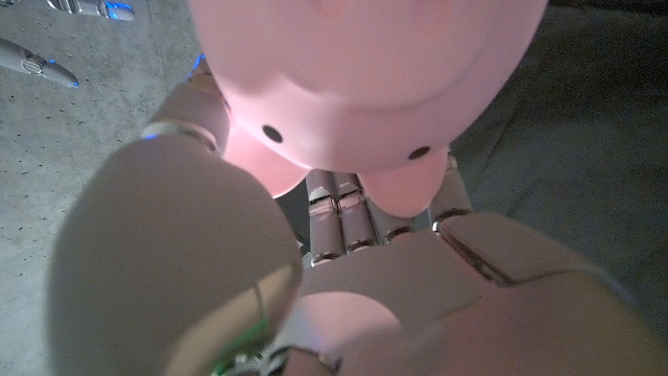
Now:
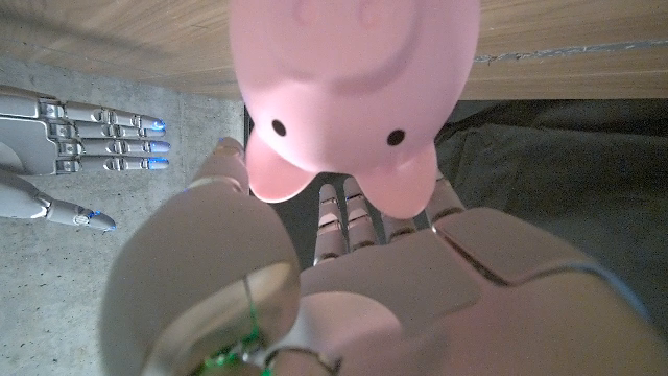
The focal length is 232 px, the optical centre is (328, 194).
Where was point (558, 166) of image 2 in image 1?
[588, 58]
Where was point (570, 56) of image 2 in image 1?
out of view
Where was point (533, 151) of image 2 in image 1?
[565, 40]
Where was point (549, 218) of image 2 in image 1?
[560, 120]
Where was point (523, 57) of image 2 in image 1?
out of view
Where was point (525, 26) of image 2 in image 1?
out of view
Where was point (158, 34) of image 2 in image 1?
out of view
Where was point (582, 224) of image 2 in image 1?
[593, 126]
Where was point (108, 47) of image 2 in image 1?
out of view
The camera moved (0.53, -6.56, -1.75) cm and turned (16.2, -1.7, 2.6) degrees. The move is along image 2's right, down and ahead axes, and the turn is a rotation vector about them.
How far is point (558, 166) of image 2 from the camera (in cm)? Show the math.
Match in image 1: (588, 58)
Lens distortion: small, but non-square pixels can throw off triangulation
Depth ~ 44.3 cm
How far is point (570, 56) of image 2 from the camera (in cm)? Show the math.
Match in image 1: out of view, so can't triangulate
Depth ~ 24.6 cm
